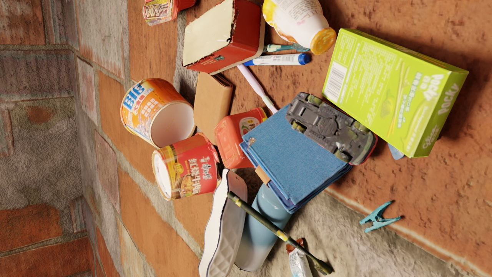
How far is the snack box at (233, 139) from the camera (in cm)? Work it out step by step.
Opposite edges: (241, 112), (241, 168)
Real span across the view ≈ 9.1 cm
Apparent span = 168 - 112 = 56 px
Focal length ≈ 350 px
Depth = focal length · real span / apparent span = 350 · 9.1 / 56 = 56.9 cm
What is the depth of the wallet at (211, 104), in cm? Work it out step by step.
Opposite edges: (219, 75), (209, 140)
Real span across the view ≈ 13.3 cm
Apparent span = √((219 - 209)² + (140 - 75)²) = 66 px
Depth = focal length · real span / apparent span = 350 · 13.3 / 66 = 70.5 cm
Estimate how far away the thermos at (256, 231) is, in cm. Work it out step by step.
Opposite edges: (275, 194), (238, 268)
Real span across the view ≈ 13.2 cm
Apparent span = √((275 - 238)² + (268 - 194)²) = 83 px
Depth = focal length · real span / apparent span = 350 · 13.2 / 83 = 55.7 cm
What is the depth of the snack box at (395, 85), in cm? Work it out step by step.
Opposite edges: (327, 72), (447, 117)
Real span across the view ≈ 13.4 cm
Apparent span = √((447 - 327)² + (117 - 72)²) = 128 px
Depth = focal length · real span / apparent span = 350 · 13.4 / 128 = 36.6 cm
